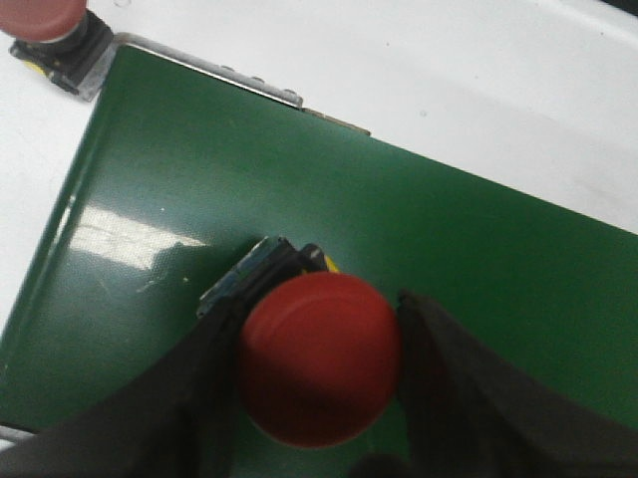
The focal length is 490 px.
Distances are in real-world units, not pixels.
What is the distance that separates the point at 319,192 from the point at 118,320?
9.4 cm

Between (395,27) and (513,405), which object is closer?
(513,405)

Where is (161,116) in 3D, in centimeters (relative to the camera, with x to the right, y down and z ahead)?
(-6.4, -4.1, 19.8)

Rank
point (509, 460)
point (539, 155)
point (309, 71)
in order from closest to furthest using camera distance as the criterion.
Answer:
point (509, 460), point (309, 71), point (539, 155)

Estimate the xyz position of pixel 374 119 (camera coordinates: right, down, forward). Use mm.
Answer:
(32, -57, 289)

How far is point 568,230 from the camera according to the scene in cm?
23.0

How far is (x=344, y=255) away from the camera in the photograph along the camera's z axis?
20.9 cm

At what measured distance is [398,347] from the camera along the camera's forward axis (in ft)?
0.379

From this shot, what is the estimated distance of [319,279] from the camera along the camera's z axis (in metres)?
0.114

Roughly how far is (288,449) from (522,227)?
141 millimetres

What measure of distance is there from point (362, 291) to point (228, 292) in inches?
1.86

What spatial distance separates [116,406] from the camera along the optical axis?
7.3cm

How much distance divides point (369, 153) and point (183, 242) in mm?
87

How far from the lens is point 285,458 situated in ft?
0.641

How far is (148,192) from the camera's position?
0.195m

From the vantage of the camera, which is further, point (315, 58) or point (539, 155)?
point (539, 155)

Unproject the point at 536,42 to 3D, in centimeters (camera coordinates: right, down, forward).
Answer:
(13.9, -11.2, 31.7)

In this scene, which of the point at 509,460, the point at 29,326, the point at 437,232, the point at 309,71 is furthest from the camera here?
the point at 309,71

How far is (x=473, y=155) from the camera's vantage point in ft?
0.983

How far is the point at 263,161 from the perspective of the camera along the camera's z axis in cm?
20.5

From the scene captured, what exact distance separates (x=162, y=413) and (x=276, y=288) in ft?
0.157

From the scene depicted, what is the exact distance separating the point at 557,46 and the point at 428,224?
0.187m

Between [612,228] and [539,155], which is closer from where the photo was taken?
[612,228]
